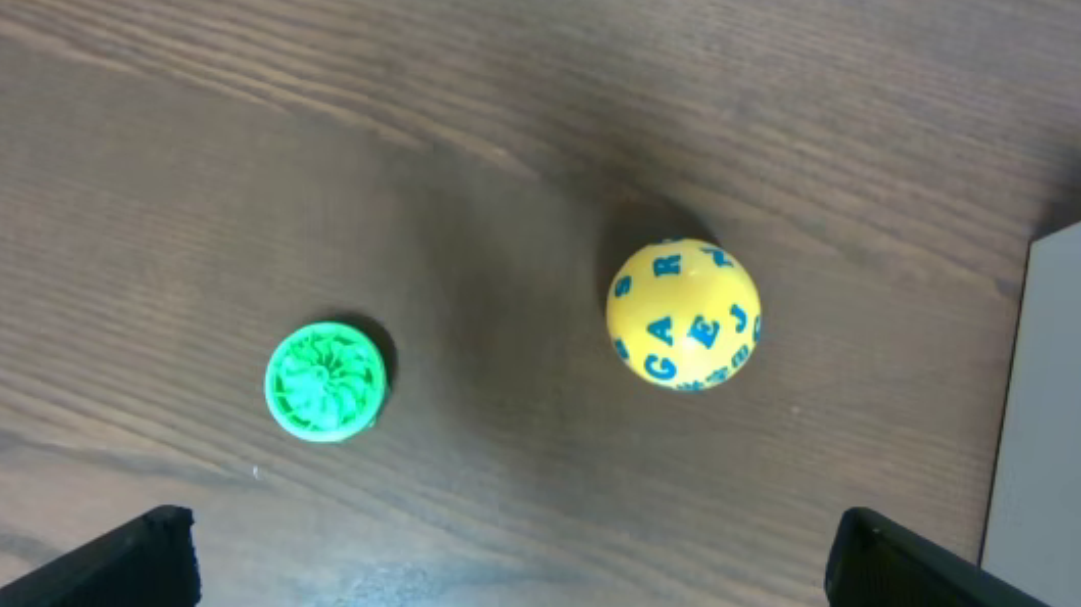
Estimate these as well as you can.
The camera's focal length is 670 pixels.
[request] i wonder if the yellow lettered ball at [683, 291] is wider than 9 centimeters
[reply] No
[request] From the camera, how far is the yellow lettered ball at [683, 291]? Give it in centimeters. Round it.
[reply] Estimated at 26 centimeters.
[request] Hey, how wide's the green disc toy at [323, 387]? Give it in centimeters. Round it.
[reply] Roughly 5 centimeters.
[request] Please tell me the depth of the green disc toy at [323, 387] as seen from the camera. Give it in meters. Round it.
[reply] Somewhere near 0.29 meters.
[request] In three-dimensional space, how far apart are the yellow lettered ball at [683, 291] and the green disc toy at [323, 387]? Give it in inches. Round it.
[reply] Somewhere around 6 inches.
